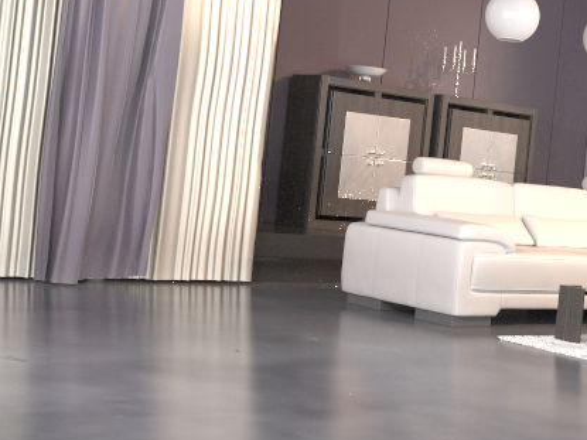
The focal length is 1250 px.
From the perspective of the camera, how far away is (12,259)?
667 cm

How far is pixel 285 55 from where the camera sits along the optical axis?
353 inches

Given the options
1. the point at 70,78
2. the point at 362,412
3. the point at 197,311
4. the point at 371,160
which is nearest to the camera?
the point at 362,412

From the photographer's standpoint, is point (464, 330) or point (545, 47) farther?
point (545, 47)

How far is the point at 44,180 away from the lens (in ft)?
21.7

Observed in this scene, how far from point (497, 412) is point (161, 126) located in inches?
130

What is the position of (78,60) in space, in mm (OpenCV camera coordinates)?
(-1112, -833, 6597)

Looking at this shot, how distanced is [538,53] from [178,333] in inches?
242

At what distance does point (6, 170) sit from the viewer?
661 centimetres

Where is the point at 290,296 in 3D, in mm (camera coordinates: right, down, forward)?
(-12, 426, 7100)

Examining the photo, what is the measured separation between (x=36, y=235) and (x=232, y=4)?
175 centimetres

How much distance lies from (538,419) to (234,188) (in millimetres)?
3652

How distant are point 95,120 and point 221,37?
1050 mm

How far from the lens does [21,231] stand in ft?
21.9

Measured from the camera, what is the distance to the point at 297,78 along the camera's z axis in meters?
8.94

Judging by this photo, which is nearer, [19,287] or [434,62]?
[19,287]

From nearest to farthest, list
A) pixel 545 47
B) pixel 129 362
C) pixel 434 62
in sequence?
pixel 129 362
pixel 434 62
pixel 545 47

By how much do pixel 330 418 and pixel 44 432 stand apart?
90 centimetres

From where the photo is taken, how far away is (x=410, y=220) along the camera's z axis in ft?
21.7

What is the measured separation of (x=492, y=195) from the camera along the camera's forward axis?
24.1ft

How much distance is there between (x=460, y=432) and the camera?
378cm

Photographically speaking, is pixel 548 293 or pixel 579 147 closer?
pixel 548 293

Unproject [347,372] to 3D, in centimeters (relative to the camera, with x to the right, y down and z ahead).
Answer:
(20, 56, 468)
